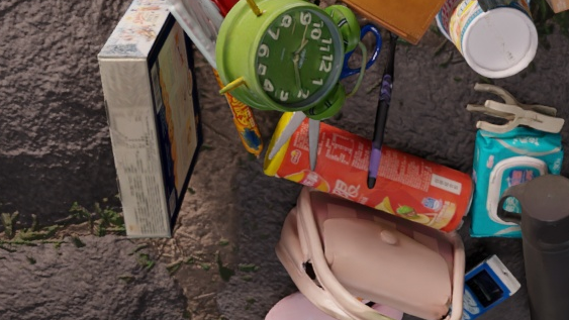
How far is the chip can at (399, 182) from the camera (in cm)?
98.2
